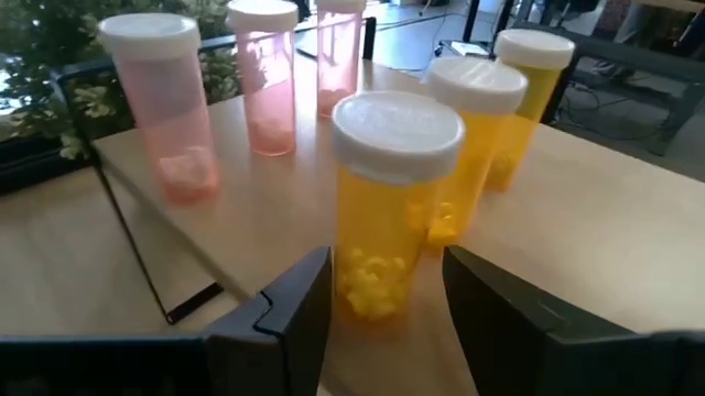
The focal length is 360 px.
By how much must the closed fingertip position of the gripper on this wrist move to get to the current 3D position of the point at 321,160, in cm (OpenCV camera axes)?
(-2.8, -3.6, 5.4)

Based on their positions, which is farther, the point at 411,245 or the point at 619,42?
the point at 619,42

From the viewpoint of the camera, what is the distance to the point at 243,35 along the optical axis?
132 millimetres

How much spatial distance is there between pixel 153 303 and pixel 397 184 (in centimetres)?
26.8

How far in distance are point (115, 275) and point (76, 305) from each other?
0.031 m

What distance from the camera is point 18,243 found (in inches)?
11.58

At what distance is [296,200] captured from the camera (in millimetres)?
140

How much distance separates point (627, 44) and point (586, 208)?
2.909 meters

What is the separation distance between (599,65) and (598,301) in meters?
3.017

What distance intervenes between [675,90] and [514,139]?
3.730m

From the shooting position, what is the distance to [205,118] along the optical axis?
12.7cm

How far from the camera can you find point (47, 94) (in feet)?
0.735

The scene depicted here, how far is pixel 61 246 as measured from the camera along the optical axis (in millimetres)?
296

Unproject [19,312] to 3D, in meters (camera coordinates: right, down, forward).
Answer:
(-0.238, 0.080, 0.248)

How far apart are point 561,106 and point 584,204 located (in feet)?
9.637

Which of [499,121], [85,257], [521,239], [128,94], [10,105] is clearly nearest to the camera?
[499,121]

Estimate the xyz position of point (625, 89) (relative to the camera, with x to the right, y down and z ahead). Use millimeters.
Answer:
(2069, -846, 2749)

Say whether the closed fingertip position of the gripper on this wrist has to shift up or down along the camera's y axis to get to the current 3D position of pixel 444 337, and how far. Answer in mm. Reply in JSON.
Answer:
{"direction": "down", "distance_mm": 21}

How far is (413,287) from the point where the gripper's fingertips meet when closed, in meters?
0.012

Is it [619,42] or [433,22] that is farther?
[433,22]

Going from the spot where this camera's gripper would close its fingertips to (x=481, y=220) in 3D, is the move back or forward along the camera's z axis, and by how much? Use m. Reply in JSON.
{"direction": "forward", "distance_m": 0.029}

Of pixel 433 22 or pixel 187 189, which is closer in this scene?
pixel 187 189

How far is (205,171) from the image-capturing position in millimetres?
136

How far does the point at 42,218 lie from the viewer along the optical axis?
0.320m

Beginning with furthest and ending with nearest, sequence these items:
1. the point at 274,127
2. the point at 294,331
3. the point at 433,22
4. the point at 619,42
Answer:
the point at 433,22
the point at 619,42
the point at 274,127
the point at 294,331

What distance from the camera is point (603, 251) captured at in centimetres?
13.1

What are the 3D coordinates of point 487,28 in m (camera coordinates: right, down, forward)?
(1.282, -1.701, 3.542)
